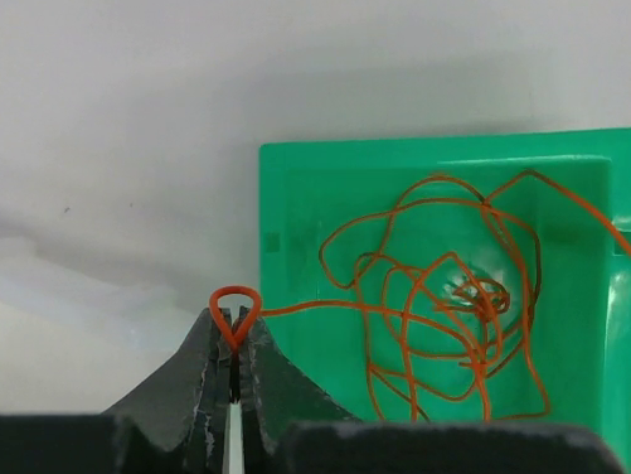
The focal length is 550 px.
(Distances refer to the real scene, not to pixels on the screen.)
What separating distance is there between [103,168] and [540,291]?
223mm

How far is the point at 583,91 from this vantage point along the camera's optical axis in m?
0.25

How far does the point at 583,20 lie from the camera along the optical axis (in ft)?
0.82

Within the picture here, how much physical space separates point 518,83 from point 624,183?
0.09 m

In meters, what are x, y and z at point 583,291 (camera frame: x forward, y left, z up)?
(0.196, -0.089, -0.019)

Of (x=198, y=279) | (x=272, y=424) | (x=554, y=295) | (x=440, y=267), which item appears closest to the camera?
(x=272, y=424)

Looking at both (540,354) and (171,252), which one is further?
(171,252)

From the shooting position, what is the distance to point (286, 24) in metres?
0.27

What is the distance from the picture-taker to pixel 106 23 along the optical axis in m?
0.28

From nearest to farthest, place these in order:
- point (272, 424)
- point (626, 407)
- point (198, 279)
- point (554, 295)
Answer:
point (272, 424), point (626, 407), point (554, 295), point (198, 279)

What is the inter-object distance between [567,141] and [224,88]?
0.16 meters

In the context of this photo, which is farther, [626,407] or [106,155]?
[106,155]

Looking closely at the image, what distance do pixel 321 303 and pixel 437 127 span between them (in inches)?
3.77

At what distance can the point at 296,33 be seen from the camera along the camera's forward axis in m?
0.27

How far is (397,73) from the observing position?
262mm

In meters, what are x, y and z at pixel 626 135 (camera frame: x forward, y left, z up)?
(0.175, -0.091, 0.030)

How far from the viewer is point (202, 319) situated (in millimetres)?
129

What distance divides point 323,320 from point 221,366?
0.562ft

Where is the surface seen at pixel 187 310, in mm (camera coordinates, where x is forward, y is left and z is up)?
(281, 68, -39)

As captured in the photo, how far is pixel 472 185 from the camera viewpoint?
241mm

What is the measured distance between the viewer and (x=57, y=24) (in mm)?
289

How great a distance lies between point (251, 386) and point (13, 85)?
285 mm

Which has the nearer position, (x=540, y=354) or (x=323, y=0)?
(x=540, y=354)
